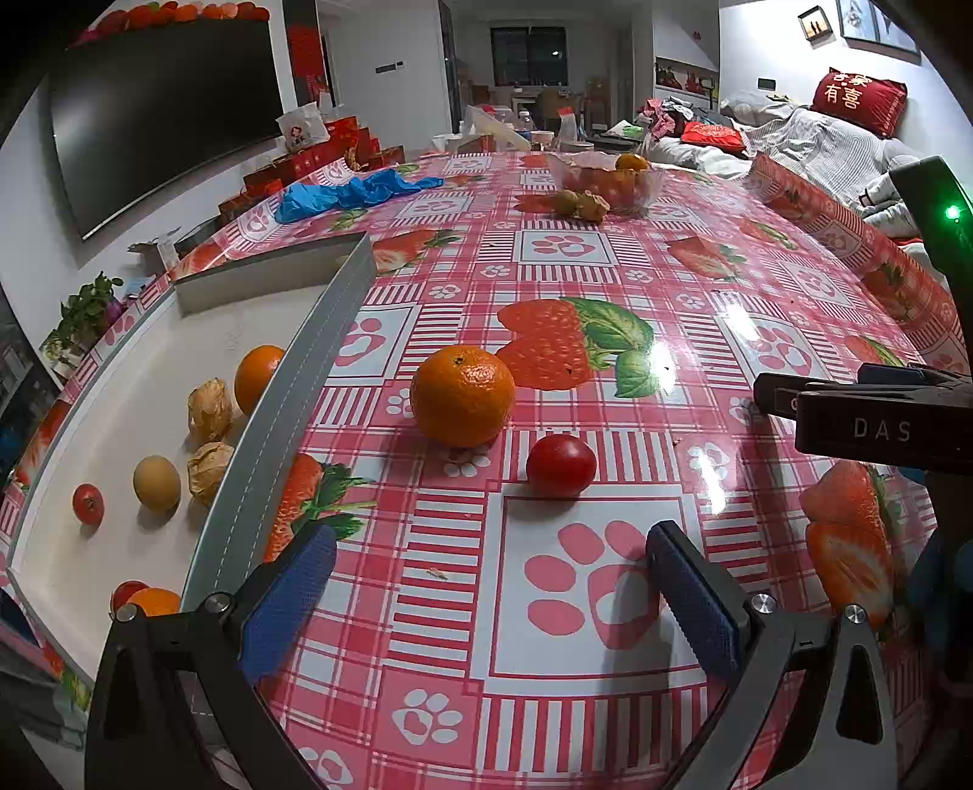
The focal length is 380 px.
The estimated width of the red cherry tomato is 2.4 centimeters.
